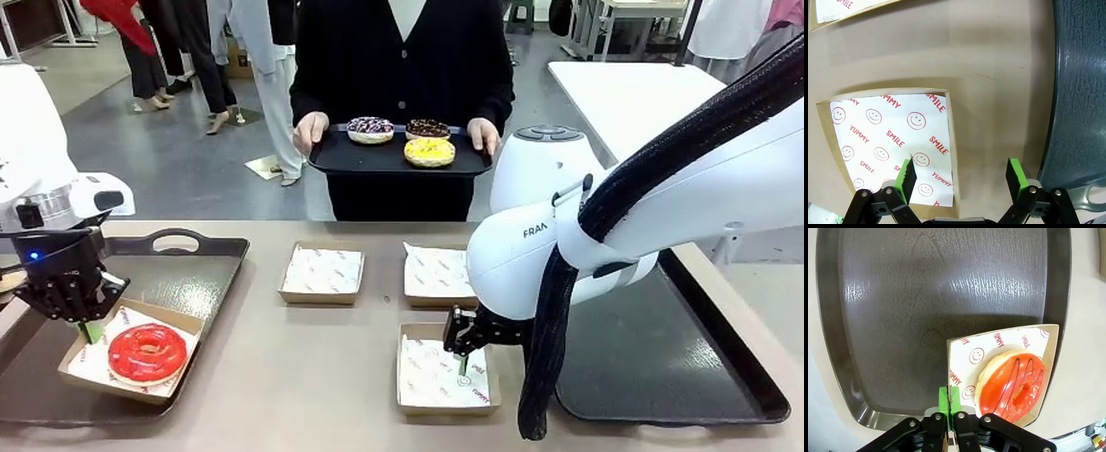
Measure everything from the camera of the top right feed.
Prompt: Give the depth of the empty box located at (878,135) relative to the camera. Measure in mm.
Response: The empty box located at (878,135) appears at a camera distance of 159 mm.

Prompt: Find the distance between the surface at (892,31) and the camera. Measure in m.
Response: The camera sees the surface at (892,31) at a depth of 0.12 m.

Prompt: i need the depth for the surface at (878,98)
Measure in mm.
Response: The surface at (878,98) has a depth from the camera of 143 mm.

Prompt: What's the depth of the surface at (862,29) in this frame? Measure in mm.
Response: The distance from the camera to the surface at (862,29) is 119 mm.

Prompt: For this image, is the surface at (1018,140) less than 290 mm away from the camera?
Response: yep

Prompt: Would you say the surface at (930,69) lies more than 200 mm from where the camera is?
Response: nope

